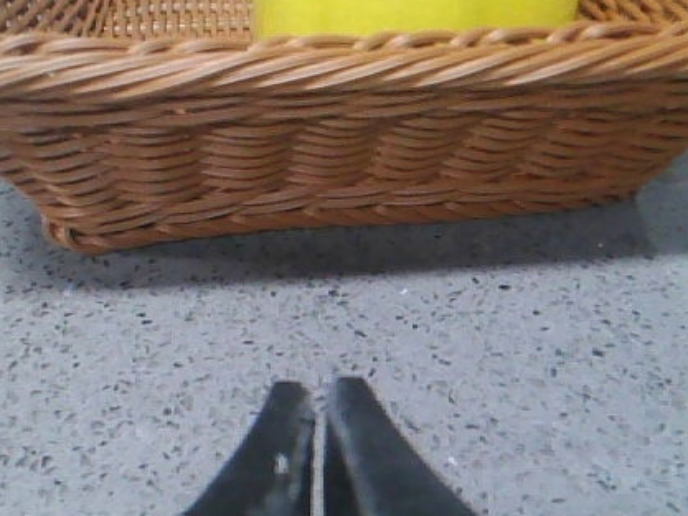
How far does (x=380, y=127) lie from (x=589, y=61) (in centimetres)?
4.8

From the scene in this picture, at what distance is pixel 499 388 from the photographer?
0.614 feet

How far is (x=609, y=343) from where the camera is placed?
7.87 inches

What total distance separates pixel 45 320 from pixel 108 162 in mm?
44

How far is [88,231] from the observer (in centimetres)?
21.6

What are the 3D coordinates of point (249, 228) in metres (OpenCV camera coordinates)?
(-0.026, -0.008, 0.227)

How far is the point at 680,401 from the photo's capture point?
18.6 cm

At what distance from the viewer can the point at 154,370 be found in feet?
0.62

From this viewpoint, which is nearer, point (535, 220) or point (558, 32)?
point (558, 32)

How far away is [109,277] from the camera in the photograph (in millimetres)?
216

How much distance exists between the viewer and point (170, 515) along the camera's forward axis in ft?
0.52

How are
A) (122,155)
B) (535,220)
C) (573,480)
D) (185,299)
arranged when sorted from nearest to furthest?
(573,480) < (122,155) < (185,299) < (535,220)

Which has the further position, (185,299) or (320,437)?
(185,299)

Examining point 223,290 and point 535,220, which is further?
point 535,220

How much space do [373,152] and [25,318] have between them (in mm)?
97

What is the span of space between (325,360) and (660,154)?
0.353ft

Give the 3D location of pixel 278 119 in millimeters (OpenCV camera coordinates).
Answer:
(-15, -31, 183)

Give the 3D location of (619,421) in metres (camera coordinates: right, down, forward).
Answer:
(0.060, 0.035, 0.180)

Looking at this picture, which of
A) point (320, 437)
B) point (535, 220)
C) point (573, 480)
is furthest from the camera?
point (535, 220)

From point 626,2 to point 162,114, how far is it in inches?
7.05

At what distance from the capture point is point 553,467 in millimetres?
170

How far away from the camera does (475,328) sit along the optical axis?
0.20 metres

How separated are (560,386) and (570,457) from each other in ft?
0.07
